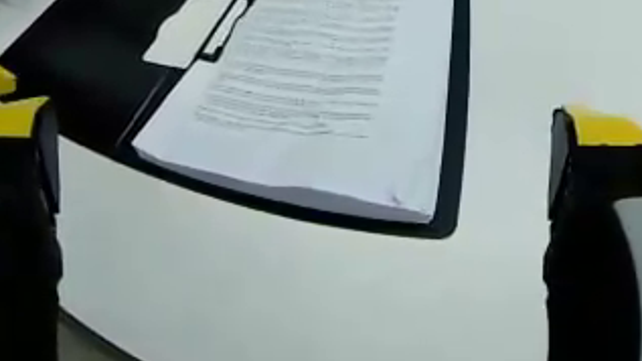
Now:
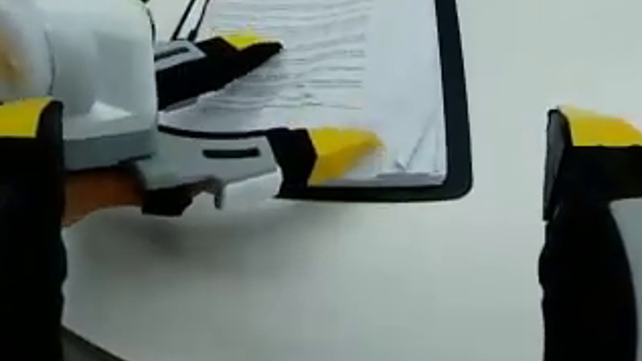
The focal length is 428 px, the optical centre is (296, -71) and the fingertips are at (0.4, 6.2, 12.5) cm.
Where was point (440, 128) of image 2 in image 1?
[436, 172]
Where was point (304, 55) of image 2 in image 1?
[323, 86]
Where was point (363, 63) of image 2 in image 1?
[377, 101]
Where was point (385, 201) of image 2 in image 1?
[379, 232]
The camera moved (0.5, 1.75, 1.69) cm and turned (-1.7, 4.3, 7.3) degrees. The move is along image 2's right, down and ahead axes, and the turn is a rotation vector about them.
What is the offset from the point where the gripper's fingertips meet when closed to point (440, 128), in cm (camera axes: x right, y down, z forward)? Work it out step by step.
Same point in image 1: (436, 172)
Lens distortion: too large to triangulate
Depth ≈ 21.6 cm
Right of the camera ≈ 8.2 cm
Down from the camera ≈ 11.4 cm
Offset = (right, down, depth) - fingertips = (8.2, 11.4, 21.6) - (0.4, 6.2, 12.5) = (7.8, 5.2, 9.1) cm
Between the fingers? no
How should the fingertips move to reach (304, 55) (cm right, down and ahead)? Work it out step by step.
Same point in image 1: (323, 86)
Lens distortion: too large to triangulate
Depth ≈ 29.2 cm
Right of the camera ≈ 0.6 cm
Down from the camera ≈ 8.9 cm
Offset = (right, down, depth) - fingertips = (0.6, 8.9, 29.2) - (0.4, 6.2, 12.5) = (0.2, 2.7, 16.7) cm
Between the fingers? no
